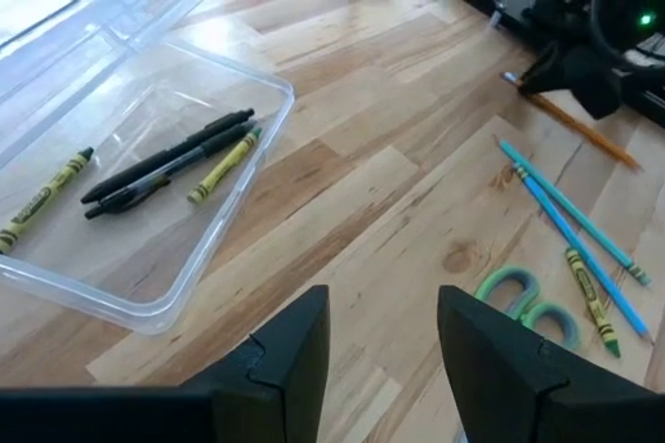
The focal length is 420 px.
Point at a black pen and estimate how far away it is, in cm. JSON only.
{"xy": [137, 192], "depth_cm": 26.9}
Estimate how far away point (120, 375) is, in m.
0.214
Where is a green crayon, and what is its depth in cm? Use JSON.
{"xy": [8, 236], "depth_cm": 23.7}
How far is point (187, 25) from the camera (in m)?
0.395
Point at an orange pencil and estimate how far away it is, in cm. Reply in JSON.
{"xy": [596, 137], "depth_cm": 46.8}
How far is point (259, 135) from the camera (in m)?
0.337
